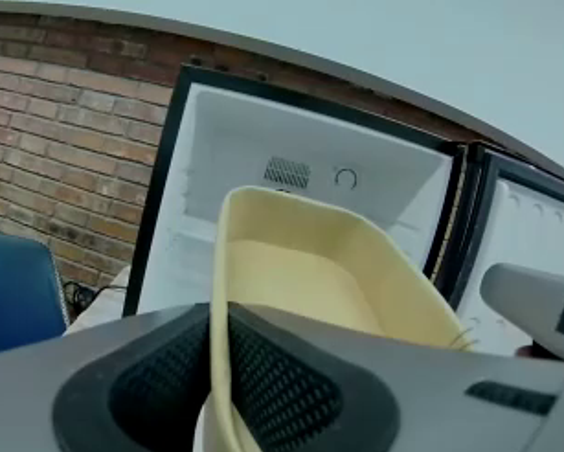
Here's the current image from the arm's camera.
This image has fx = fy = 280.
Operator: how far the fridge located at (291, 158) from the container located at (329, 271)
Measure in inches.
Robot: 15.8
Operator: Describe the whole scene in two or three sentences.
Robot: A gripper with dark textured pads holds a pale yellow, open container by its edge. Behind it is an open fridge with a white interior and dark edges, standing against a brick wall. Part of a blue chair-like object and some dark cables are visible at the left.
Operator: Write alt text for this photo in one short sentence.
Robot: A gripper holds a pale yellow container in front of an open fridge.
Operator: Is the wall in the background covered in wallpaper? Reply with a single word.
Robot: No
